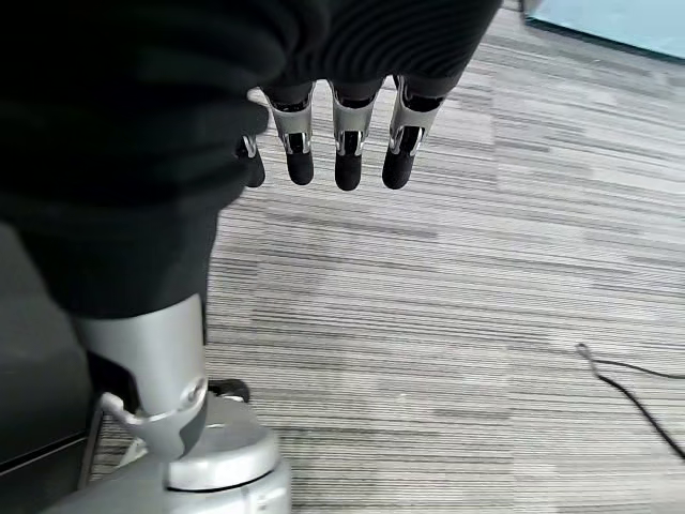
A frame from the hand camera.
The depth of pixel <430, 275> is 61.4 centimeters.
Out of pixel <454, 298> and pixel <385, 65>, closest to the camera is pixel <385, 65>.
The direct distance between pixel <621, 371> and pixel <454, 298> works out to 33.3 centimeters.
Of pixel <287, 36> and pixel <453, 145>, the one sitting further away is pixel <453, 145>.
